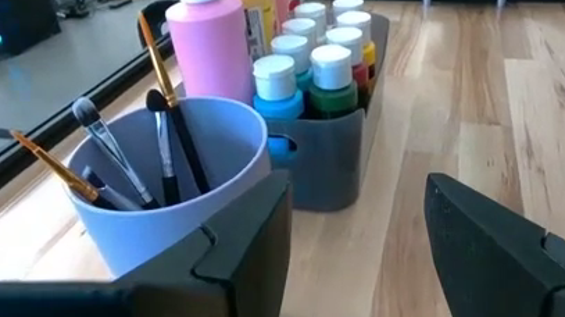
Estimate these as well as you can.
Relative to the gripper, the brush at (86, 113) is on the left.
The horizontal offset in the image from the tool tip to the cup at (132, 235) is 7.1 centimeters to the left.
Along where the gripper points, the separation between its tips and the cup at (132, 235) is 2.6 centimeters.
For the arm to point straight at the cup at (132, 235), its up/down shift in the gripper's own frame is 2.8 centimeters down.
